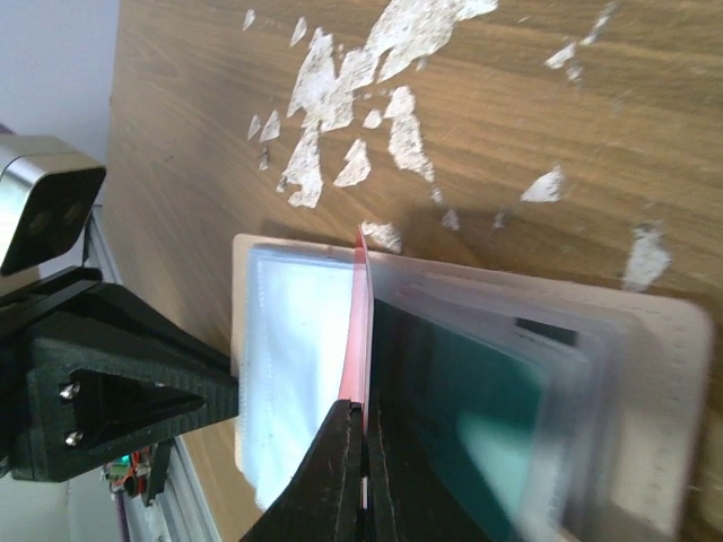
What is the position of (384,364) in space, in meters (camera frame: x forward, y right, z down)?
(0.117, 0.006, 0.024)

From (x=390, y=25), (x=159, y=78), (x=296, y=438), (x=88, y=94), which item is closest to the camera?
(x=390, y=25)

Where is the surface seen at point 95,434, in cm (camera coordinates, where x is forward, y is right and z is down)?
(17.5, -10.7, 6.5)

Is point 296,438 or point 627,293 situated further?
point 296,438

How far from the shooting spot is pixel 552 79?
8.9 cm

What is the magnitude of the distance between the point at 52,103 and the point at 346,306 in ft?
1.73

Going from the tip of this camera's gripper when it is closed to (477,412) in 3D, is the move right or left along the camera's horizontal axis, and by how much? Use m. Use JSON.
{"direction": "right", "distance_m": 0.024}

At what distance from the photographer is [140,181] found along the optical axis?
0.37 metres

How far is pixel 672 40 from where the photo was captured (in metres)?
0.07

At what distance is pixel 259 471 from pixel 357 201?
0.11 meters

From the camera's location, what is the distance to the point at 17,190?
0.14m

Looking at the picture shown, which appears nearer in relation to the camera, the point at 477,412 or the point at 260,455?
the point at 477,412

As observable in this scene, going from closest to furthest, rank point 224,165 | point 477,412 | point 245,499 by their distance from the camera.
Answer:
point 477,412 → point 245,499 → point 224,165

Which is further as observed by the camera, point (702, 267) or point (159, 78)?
point (159, 78)

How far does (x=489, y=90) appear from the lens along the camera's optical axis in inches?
3.97

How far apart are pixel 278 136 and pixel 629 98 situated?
13.2 centimetres

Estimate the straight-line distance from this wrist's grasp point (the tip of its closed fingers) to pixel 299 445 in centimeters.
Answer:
6.2

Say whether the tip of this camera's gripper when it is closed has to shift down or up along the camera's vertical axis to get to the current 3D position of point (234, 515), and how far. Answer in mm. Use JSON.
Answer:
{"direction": "down", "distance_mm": 85}

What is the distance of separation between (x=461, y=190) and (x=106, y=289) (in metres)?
0.17

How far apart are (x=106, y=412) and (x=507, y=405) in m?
0.17

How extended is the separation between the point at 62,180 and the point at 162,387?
9.8cm

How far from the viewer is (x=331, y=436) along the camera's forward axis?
7.5 cm

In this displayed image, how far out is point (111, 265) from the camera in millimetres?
464

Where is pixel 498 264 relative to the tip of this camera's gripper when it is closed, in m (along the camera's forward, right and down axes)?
(0.003, 0.030, -0.035)

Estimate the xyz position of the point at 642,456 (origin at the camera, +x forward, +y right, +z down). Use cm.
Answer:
(7.5, 4.8, 3.2)

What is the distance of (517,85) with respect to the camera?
0.10 meters

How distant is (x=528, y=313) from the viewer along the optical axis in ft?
0.29
